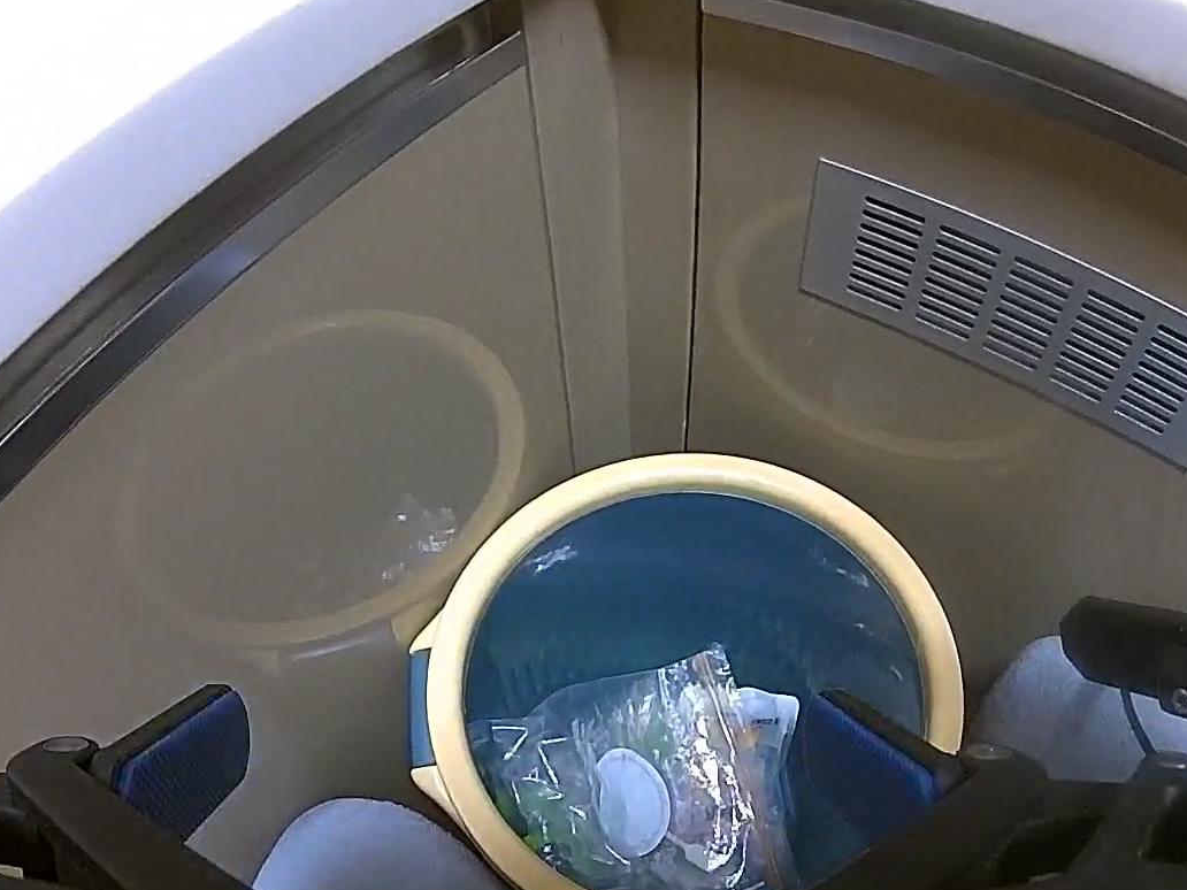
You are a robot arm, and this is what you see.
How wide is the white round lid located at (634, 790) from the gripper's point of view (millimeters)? Roughly 53 millimeters.
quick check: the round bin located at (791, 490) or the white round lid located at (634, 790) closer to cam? It's the round bin.
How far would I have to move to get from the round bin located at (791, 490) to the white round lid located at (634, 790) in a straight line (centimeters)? I get 24.0 centimeters.
